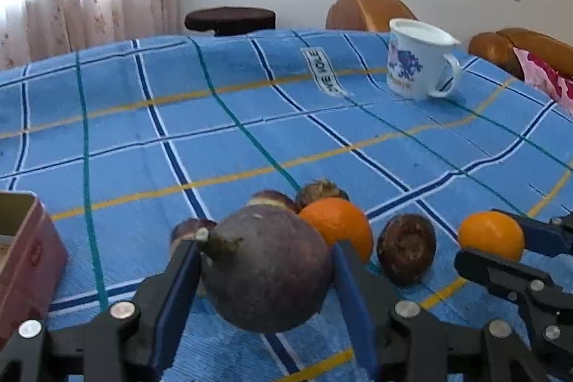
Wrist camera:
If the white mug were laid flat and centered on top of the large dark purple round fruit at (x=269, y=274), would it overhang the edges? yes
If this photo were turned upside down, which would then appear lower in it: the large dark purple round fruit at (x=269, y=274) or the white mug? the white mug
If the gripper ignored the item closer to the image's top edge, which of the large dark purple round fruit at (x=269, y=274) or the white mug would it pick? the large dark purple round fruit
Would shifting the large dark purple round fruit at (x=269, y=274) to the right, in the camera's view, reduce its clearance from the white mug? yes
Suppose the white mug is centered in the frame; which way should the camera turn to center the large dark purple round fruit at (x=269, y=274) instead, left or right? left
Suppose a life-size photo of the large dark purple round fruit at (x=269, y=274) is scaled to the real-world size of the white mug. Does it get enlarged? yes
